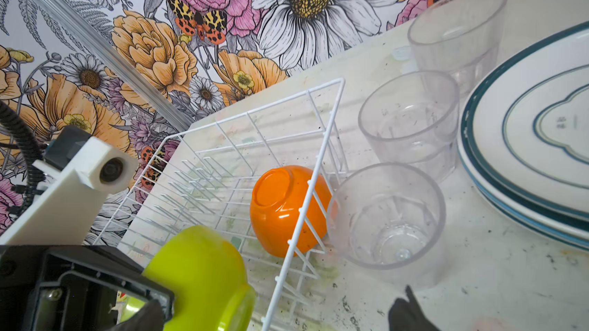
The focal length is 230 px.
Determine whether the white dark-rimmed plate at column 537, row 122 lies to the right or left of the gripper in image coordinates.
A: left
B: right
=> B
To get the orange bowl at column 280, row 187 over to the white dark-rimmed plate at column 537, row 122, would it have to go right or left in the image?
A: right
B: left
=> A
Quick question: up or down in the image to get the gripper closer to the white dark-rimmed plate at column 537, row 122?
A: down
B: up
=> B
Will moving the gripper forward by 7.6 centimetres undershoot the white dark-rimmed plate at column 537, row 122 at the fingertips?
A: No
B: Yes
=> B
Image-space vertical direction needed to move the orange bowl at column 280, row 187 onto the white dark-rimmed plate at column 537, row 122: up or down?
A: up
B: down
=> A
